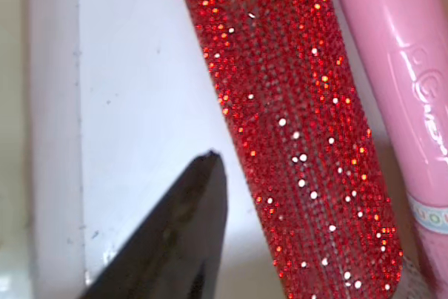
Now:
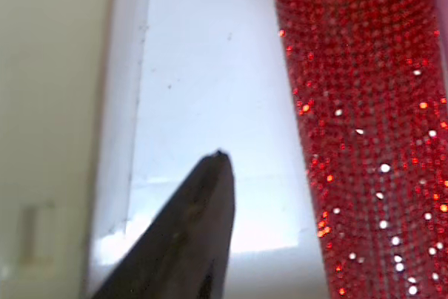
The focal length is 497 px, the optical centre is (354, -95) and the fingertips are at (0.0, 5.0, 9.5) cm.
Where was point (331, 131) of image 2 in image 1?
[248, 112]
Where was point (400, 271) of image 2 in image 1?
[321, 220]
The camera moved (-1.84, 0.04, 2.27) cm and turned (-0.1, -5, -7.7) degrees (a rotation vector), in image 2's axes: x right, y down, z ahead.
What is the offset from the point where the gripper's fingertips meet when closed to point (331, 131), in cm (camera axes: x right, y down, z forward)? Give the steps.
Match in image 1: (248, 112)
Lens distortion: small
With the camera's turn undone = (248, 112) rotated by (0.1, 5, 7.7) degrees = (266, 95)
Disparity in x = 266 − 331 = -65 px
Pixels from centre = 266 − 354 = -88 px
Depth = (focal length × move right − pixels from centre × move ahead) ÷ disparity = (497 × (-1.84) − (-88) × 2.27) ÷ (-65) = (-914.48 − (-199.76)) ÷ (-65) = -714.72 ÷ (-65) = 11.0 cm
Right of the camera ≈ -0.5 cm
Down from the camera ≈ 4.7 cm
Offset = (right, down, depth) − fingertips = (-0.5, 4.7, 11.0) − (0.0, 5.0, 9.5) = (-0.5, -0.3, 1.5) cm
Between the fingers? maybe
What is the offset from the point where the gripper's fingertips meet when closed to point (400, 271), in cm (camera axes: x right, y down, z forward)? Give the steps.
Match in image 1: (321, 220)
Lens distortion: small
With the camera's turn undone = (321, 220) rotated by (0.1, 5, 7.7) degrees = (323, 213)
Disparity in x = 323 − 400 = -77 px
Pixels from centre = 323 − 354 = -31 px
Depth = (focal length × move right − pixels from centre × move ahead) ÷ disparity = (497 × (-1.84) − (-31) × 2.27) ÷ (-77) = (-914.48 − (-70.37)) ÷ (-77) = -844.11 ÷ (-77) = 11.0 cm
Right of the camera ≈ 1.0 cm
Down from the camera ≈ 7.6 cm
Offset = (right, down, depth) − fingertips = (1.0, 7.6, 11.0) − (0.0, 5.0, 9.5) = (1.0, 2.6, 1.5) cm
Between the fingers? no
